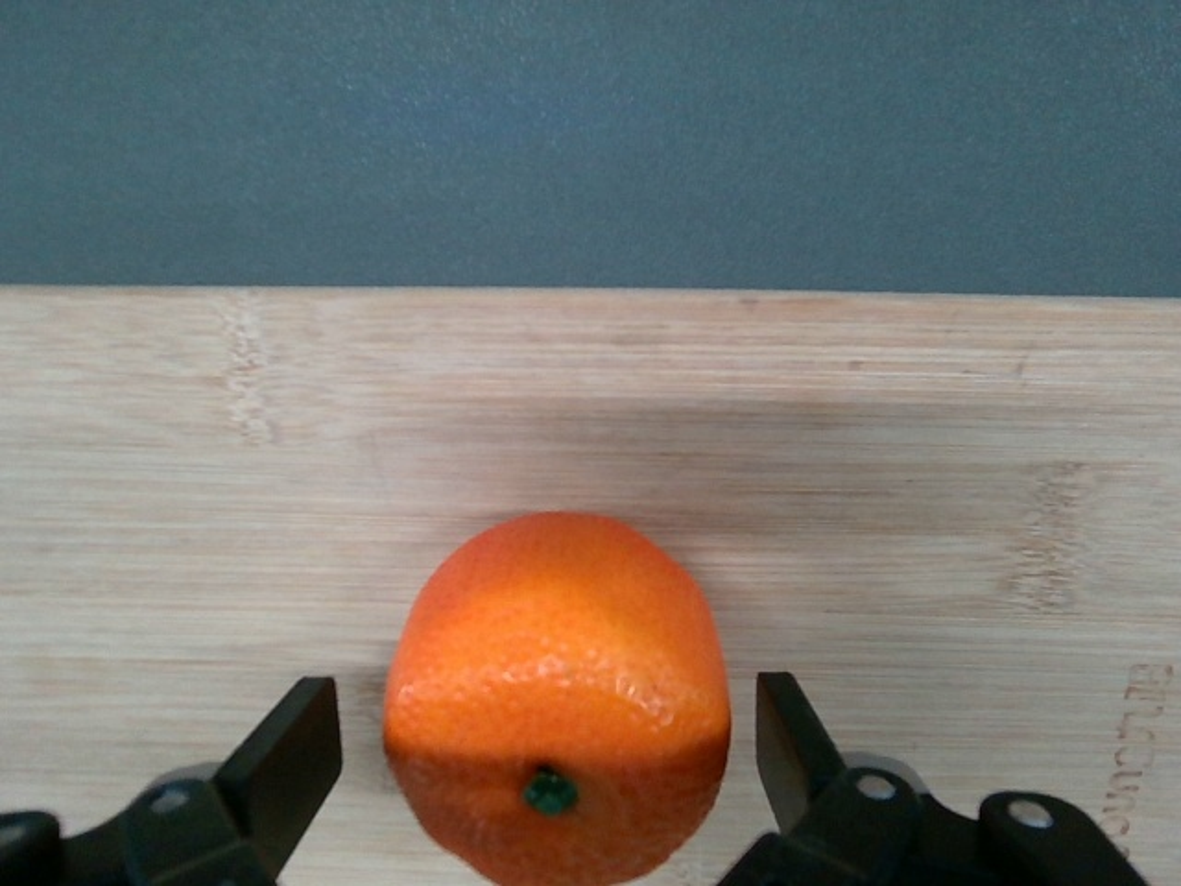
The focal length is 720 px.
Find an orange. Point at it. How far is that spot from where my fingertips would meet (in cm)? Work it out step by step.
Where the fingertips would meet: pixel (551, 721), depth ≈ 16.4 cm
Orange: pixel (560, 696), depth ≈ 11.8 cm
Ahead = object depth - fingertip depth = 11.8 - 16.4 = -4.6 cm
Right of the fingertips ≈ 0.4 cm
Down from the fingertips ≈ -2.1 cm
Straight-line distance = sqrt(ahead^2 + right^2 + down^2) = sqrt((-4.6)^2 + 0.4^2 + (-2.1)^2) = 5.1 cm
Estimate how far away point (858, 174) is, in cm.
15.8
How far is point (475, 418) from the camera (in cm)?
16.1
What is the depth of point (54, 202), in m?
0.165
